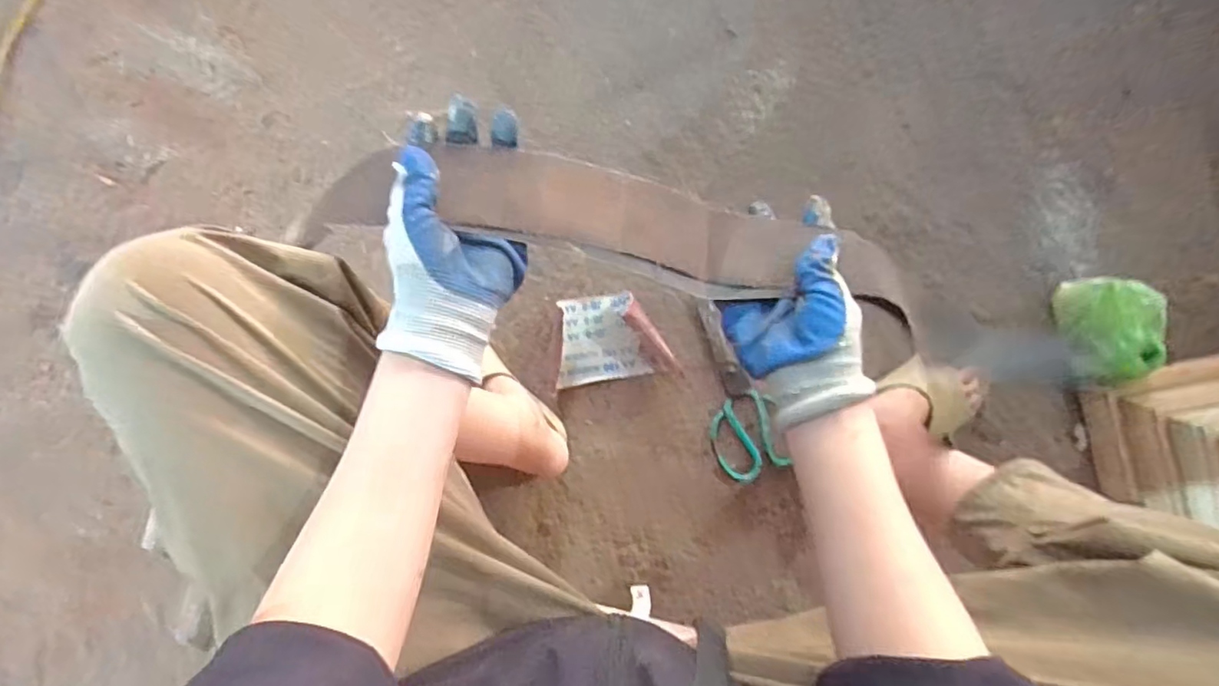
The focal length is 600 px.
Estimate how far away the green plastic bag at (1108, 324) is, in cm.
69.5
